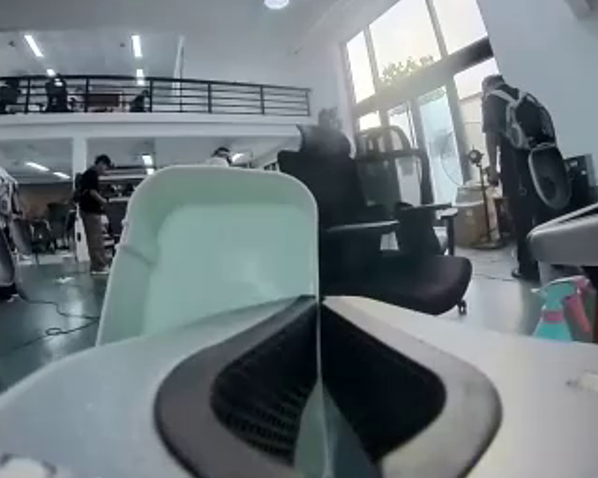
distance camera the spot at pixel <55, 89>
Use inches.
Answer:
150.4 in
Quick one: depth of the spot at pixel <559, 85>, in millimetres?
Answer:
2096 mm
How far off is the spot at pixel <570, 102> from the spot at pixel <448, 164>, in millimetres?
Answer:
1946 mm
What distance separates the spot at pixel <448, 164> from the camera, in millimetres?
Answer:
3867 mm
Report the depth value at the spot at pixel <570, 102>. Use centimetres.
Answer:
205.9 cm
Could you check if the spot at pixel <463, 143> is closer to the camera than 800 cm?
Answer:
yep
